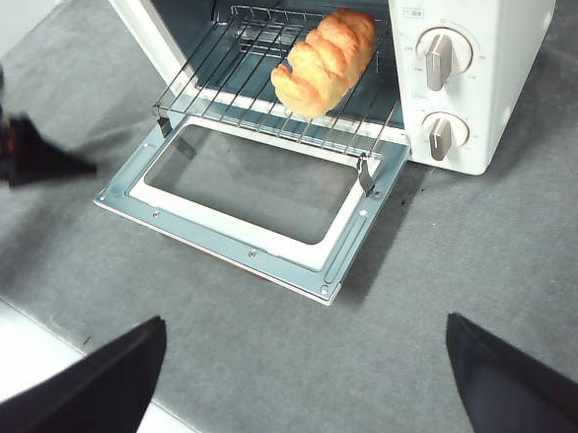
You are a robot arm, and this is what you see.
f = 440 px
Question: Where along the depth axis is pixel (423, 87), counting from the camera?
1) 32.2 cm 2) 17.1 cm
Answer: 1)

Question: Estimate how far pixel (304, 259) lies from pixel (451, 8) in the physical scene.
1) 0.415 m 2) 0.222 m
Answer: 2)

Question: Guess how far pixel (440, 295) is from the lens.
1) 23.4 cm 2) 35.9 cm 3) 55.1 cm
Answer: 2)

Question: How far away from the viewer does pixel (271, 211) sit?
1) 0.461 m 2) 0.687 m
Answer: 1)

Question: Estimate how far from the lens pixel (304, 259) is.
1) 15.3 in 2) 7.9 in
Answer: 1)

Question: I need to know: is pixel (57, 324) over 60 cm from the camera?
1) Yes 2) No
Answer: 2)

